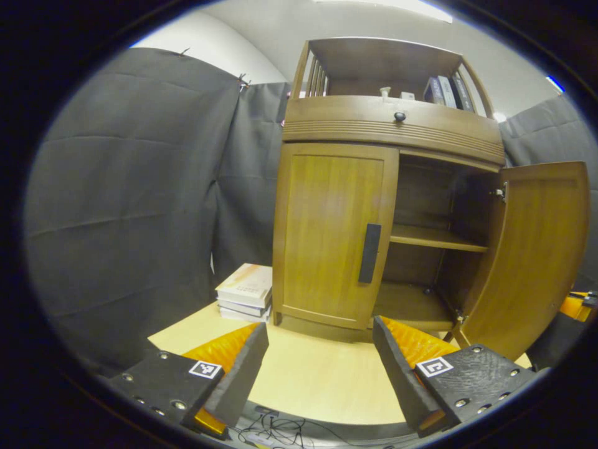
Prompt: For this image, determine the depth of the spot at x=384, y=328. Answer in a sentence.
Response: The camera depth at the spot at x=384, y=328 is 0.099 m.

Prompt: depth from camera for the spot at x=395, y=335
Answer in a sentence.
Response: From the look of it, the spot at x=395, y=335 is 0.089 m from the camera.

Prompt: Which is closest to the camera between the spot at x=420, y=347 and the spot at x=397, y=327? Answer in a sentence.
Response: Comparing the spot at x=420, y=347 with the spot at x=397, y=327, the nearer to the camera is the spot at x=420, y=347.

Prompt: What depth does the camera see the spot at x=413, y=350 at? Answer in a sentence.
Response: The spot at x=413, y=350 appears at a camera distance of 0.069 m.

